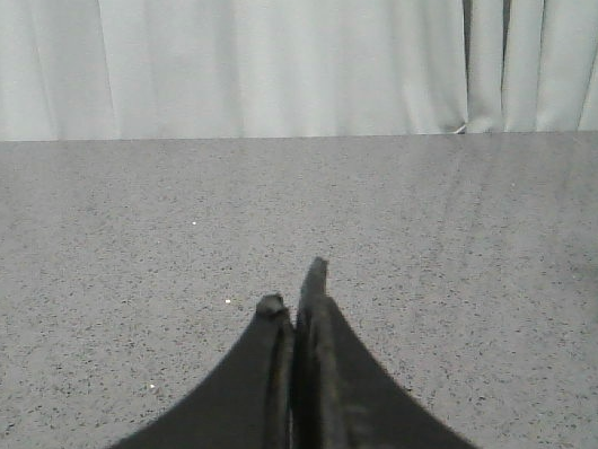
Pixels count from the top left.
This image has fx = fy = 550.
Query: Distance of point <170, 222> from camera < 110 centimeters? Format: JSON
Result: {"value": true}
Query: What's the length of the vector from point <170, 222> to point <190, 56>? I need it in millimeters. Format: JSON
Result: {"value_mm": 298}
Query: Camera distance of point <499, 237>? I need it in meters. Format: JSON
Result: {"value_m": 0.557}
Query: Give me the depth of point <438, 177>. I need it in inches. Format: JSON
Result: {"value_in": 27.3}
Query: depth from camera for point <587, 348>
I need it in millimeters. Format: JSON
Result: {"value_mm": 408}
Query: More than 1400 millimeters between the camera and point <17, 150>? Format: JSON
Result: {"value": false}
